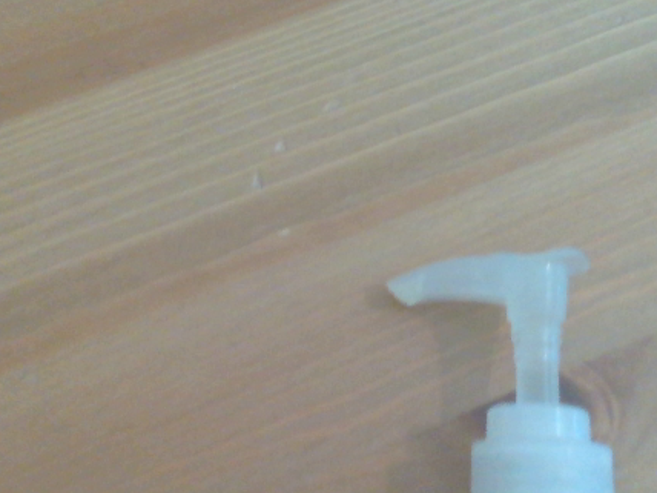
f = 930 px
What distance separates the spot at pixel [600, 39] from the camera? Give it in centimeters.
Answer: 23.4 centimeters
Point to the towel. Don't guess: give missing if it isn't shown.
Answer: missing
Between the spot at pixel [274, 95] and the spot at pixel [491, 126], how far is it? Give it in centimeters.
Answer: 5.5 centimeters
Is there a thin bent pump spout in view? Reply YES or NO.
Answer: YES
